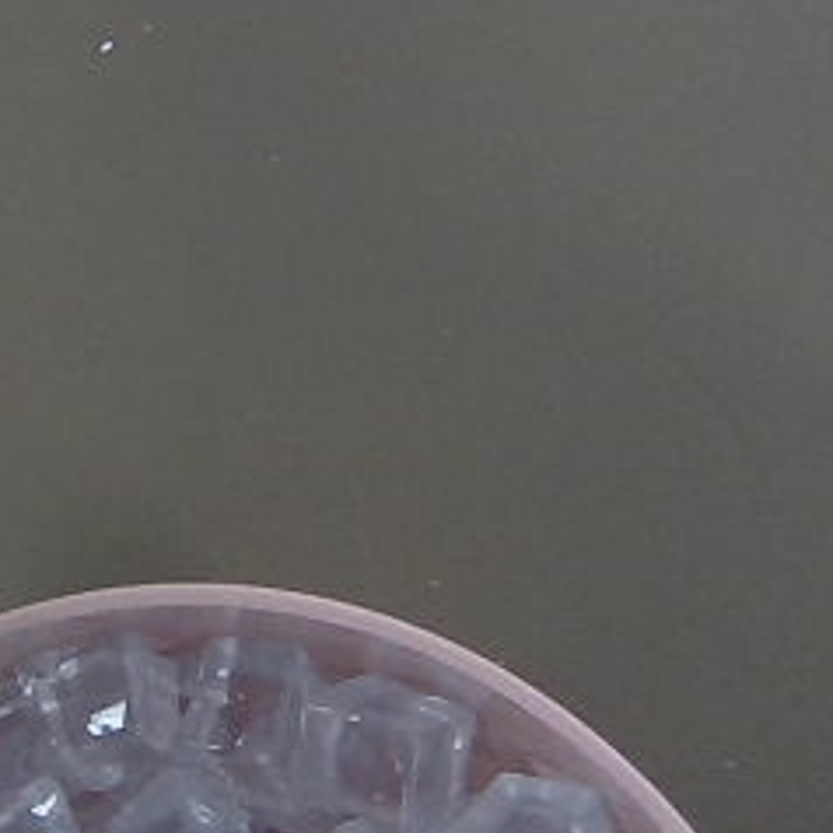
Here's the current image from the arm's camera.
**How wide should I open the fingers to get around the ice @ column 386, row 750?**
2.8 centimeters

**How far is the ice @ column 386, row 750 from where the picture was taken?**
27.8 centimeters

